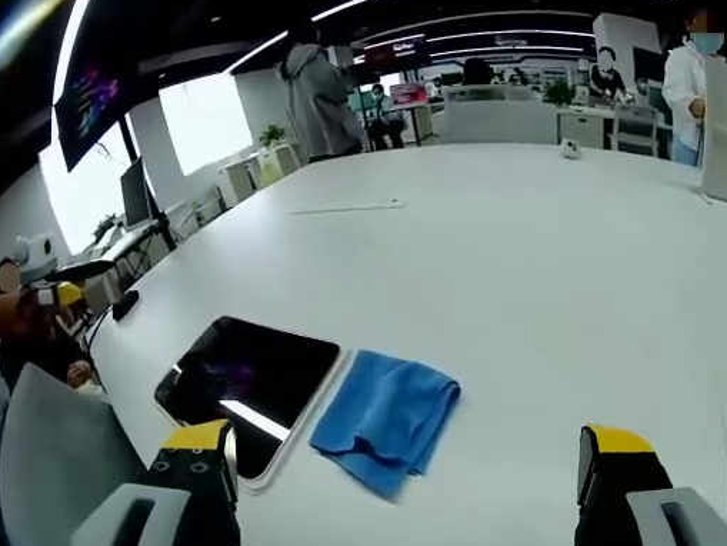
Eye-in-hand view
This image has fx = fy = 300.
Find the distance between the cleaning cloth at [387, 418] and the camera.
195 mm.
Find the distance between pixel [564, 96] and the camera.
1984 mm.
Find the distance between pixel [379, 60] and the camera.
2392 mm.
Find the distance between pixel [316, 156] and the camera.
1648 mm.
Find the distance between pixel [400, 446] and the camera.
180 mm.
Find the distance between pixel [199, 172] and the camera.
4524 mm.
